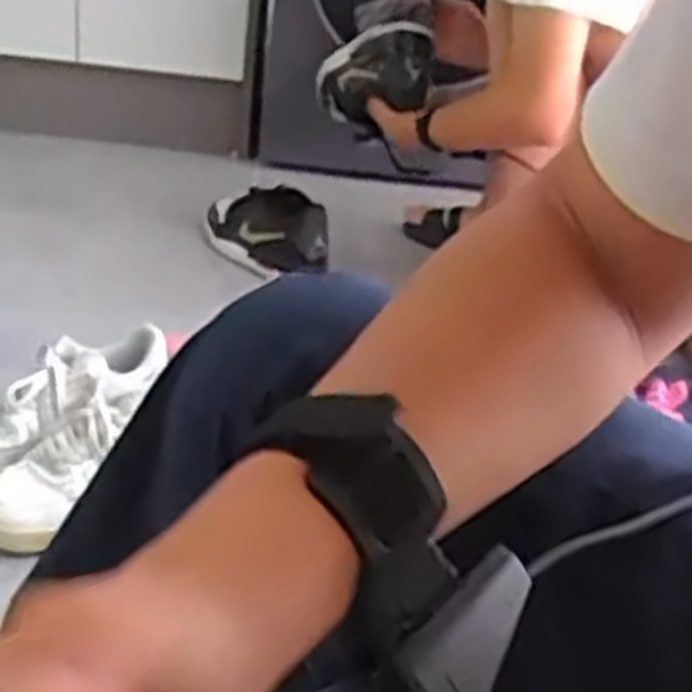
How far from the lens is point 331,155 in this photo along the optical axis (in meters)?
2.149

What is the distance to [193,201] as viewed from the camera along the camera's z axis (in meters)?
2.193

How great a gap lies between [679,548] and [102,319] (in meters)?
1.479

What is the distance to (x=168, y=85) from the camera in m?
2.229

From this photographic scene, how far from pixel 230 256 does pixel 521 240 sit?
1459mm

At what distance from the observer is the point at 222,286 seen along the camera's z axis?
1.761 metres

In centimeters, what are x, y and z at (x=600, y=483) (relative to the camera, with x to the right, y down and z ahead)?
(9.2, 5.0, 39.0)

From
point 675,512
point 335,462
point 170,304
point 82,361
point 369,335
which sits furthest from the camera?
point 170,304

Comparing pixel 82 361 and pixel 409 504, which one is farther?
pixel 82 361

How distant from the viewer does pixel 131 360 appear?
121.8cm

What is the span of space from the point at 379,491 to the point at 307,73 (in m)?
1.963

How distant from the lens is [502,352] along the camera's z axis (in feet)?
1.153

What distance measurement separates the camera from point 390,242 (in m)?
2.025

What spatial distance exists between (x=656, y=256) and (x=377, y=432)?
142 mm

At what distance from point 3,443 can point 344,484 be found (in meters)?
0.919

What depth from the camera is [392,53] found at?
5.125 feet

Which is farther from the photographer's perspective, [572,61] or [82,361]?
[572,61]

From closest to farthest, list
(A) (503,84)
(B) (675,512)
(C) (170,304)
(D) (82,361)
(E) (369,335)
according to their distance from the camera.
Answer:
(E) (369,335) < (B) (675,512) < (D) (82,361) < (A) (503,84) < (C) (170,304)

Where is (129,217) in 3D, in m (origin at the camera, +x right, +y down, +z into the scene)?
(-0.447, -0.264, 2.170)

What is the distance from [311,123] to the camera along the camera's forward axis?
222.2cm

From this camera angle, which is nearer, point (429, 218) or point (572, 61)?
point (572, 61)

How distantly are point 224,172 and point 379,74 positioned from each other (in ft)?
2.438

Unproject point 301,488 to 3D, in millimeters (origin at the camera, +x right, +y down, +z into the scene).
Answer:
(-12, 38, 279)
